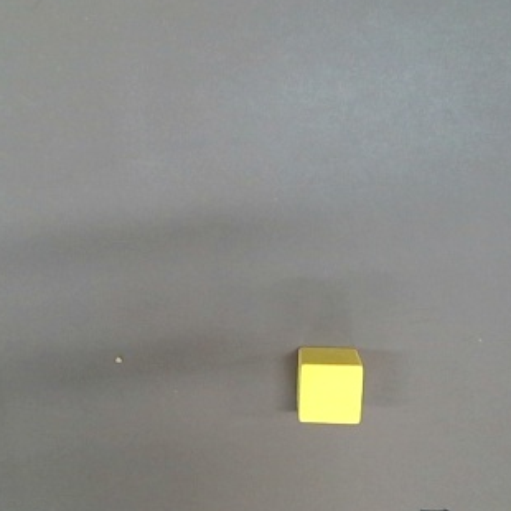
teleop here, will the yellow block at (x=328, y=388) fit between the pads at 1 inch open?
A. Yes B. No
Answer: B
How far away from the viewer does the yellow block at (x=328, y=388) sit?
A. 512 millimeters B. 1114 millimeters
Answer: A
